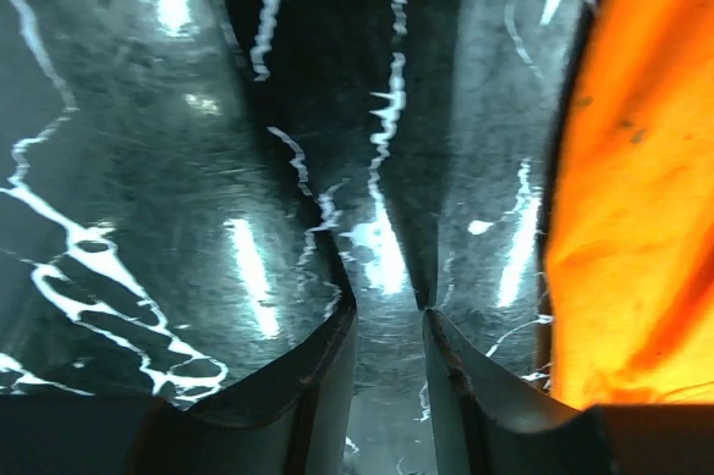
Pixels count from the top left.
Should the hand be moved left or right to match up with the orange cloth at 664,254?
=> right
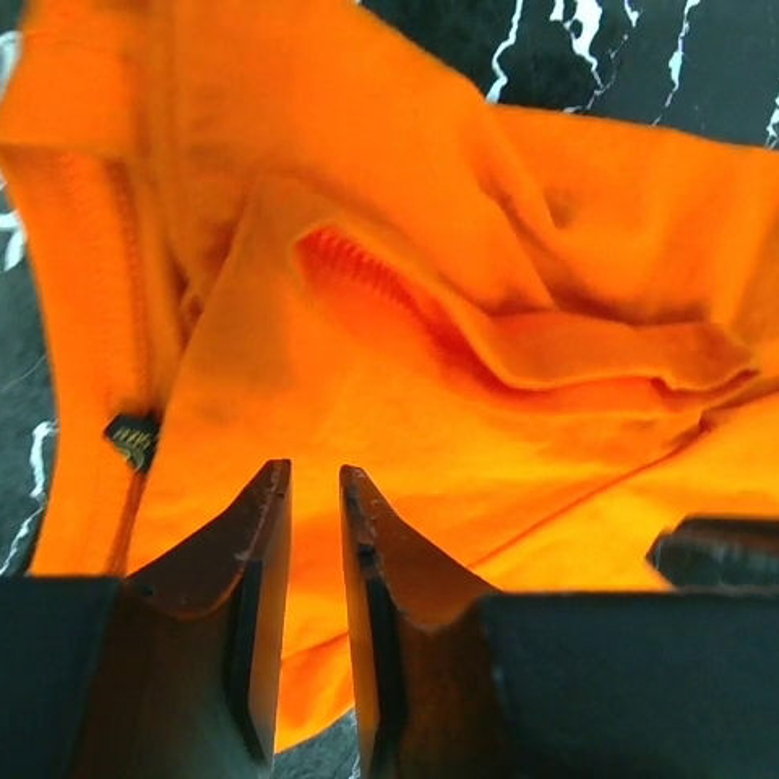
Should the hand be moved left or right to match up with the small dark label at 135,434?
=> left
